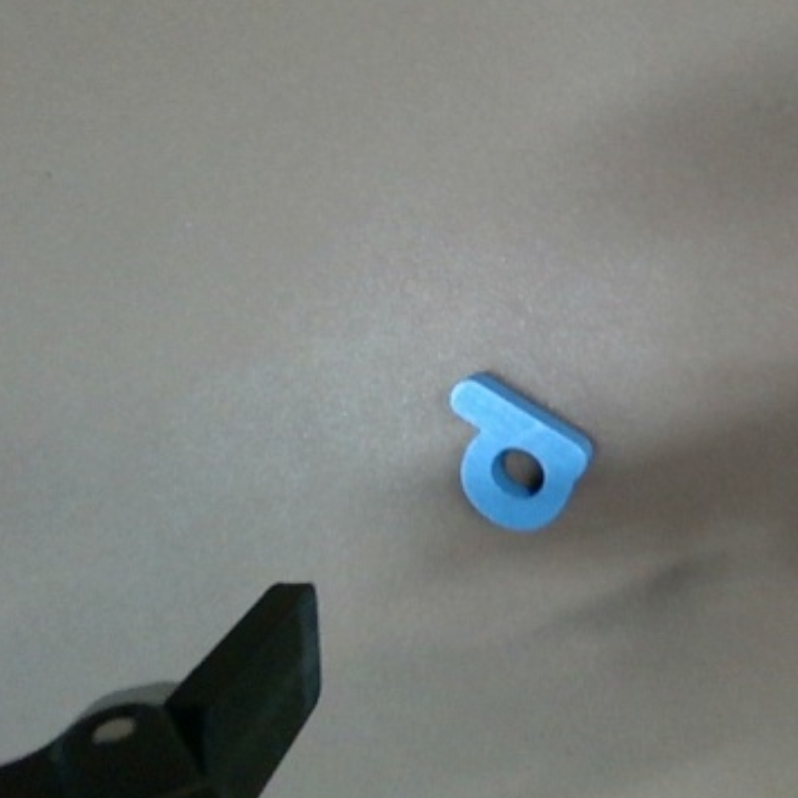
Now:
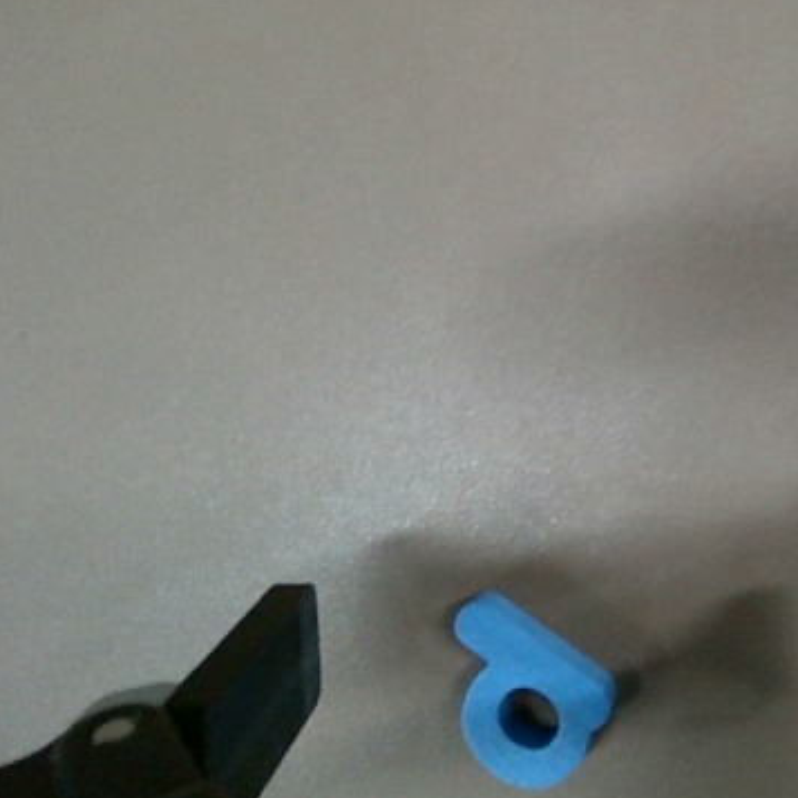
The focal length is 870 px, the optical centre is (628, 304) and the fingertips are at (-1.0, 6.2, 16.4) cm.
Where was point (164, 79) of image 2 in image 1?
out of view
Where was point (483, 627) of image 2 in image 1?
[476, 402]
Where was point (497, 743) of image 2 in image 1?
[491, 494]
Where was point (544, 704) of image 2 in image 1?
[530, 461]
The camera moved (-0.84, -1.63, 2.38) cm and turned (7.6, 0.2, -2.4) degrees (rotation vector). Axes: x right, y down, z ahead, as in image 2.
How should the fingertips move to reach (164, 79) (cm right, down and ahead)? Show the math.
Match in image 1: out of view, so can't triangulate
Depth by eye ≈ 18.7 cm
Right of the camera = (x − centre x) × depth ÷ focal length = (164 − 628) × 18.7 ÷ 870 = -10.0 cm
Down from the camera = (y − centre y) × depth ÷ focal length = (79 − 304) × 18.7 ÷ 870 = -4.8 cm
Offset = (right, down, depth) − fingertips = (-10.0, -4.8, 18.7) − (-1.0, 6.2, 16.4) = (-9.0, -11.0, 2.3) cm
Between the fingers? no
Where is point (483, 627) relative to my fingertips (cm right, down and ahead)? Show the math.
Match in image 1: (476, 402)
Lens distortion: small
Without the rotation = (476, 402) rotated by (-7.6, -0.2, 2.4) degrees = (463, 515)
Shift in y = 515 − 627 = -112 px
Pixels from centre = 515 − 304 = 211 px
Depth = (focal length × move down − pixels from centre × move ahead) ÷ shift = (870 × (-1.63) − 211 × 2.38) ÷ (-112) = (-1418.1 − 502.18) ÷ (-112) = -1920.28 ÷ (-112) = 17.1 cm
Right of the camera = (x − centre x) × depth ÷ focal length = (483 − 628) × 17.1 ÷ 870 = -2.9 cm
Down from the camera = (y − centre y) × depth ÷ focal length = (627 − 304) × 17.1 ÷ 870 = 6.3 cm
Offset = (right, down, depth) − fingertips = (-2.9, 6.3, 17.1) − (-1.0, 6.2, 16.4) = (-1.9, 0.1, 0.7) cm
Between the fingers? maybe
